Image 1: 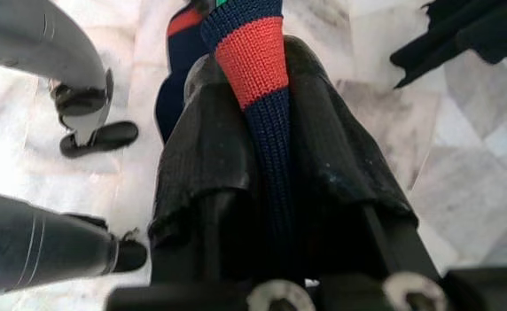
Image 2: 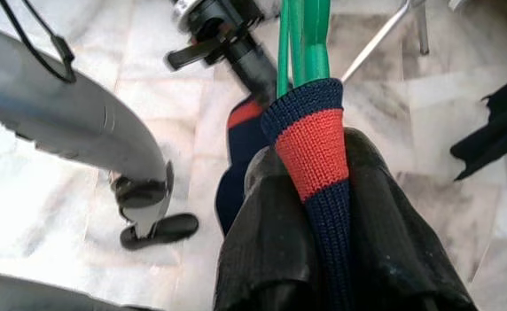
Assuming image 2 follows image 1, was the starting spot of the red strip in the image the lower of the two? No
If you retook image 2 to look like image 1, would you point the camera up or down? Down
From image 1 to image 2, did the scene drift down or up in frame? Down
